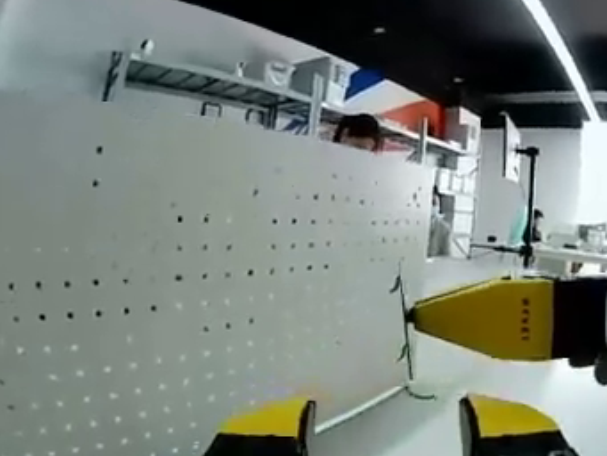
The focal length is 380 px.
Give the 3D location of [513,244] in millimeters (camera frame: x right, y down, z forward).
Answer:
(1321, 112, 2127)

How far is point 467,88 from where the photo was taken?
4559 millimetres

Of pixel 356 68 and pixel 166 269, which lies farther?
pixel 356 68

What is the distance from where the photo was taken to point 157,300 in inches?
12.19

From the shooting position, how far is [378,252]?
1.629ft

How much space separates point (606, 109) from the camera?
3.85 meters

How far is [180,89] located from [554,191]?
4979 millimetres

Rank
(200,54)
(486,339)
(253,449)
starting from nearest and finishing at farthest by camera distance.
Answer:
(253,449)
(486,339)
(200,54)

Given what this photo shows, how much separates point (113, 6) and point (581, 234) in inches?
190.98

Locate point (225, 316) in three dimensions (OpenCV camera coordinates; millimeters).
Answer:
(-78, 84, 356)

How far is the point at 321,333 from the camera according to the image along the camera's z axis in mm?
443

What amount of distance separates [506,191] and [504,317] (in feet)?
15.94

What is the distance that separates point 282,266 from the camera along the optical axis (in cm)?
39.4

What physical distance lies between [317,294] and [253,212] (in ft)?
0.42

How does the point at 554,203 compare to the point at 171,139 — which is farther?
the point at 554,203

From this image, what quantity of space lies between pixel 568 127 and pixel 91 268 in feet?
19.70

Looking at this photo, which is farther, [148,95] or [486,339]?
[148,95]

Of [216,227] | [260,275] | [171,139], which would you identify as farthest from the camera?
[260,275]

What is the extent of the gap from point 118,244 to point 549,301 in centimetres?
29.5

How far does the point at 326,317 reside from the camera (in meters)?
0.45

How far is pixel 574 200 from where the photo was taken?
14.265ft

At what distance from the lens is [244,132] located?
34.6 centimetres

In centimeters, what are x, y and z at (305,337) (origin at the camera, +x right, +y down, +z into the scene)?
(-0.1, 12.6, 42.6)
